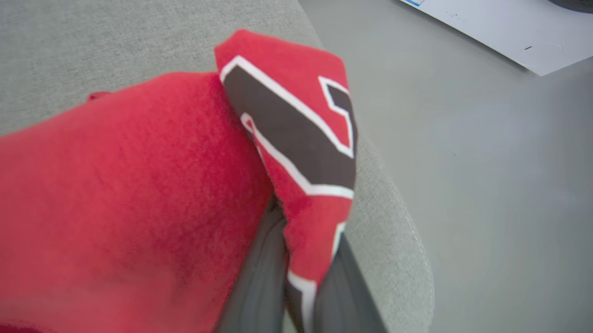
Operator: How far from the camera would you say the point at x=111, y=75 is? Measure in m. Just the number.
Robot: 0.137
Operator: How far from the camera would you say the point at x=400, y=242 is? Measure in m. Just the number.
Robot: 0.162
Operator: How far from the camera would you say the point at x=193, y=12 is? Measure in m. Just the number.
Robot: 0.165
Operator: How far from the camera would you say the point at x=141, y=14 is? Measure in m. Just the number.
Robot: 0.152
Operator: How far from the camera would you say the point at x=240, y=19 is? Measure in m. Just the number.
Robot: 0.174
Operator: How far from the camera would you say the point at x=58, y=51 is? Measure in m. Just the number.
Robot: 0.132
